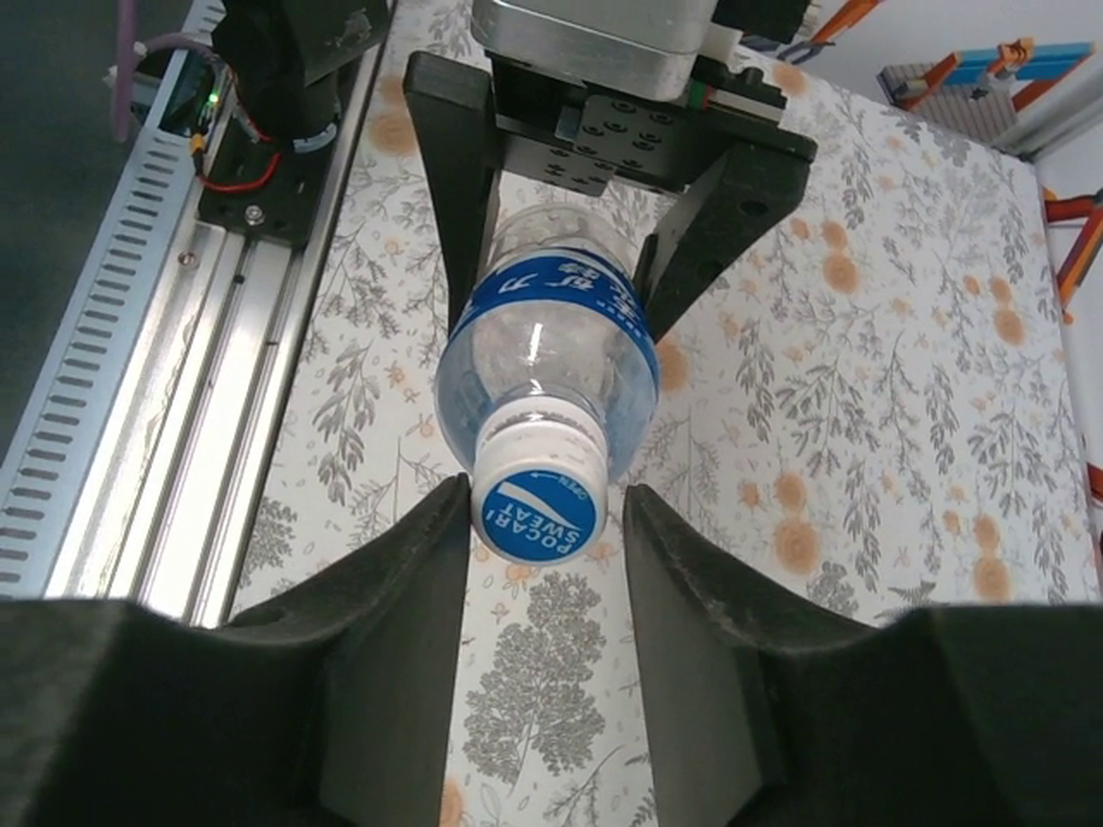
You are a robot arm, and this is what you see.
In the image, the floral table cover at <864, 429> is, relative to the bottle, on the right.
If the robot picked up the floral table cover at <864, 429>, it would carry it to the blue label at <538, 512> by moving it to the left in the frame.
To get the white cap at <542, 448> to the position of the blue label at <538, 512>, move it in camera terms 0.1 cm left, 1.3 cm down and 0.2 cm forward.
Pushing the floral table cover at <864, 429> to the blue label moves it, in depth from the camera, closer
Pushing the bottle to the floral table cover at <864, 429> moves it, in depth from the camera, farther
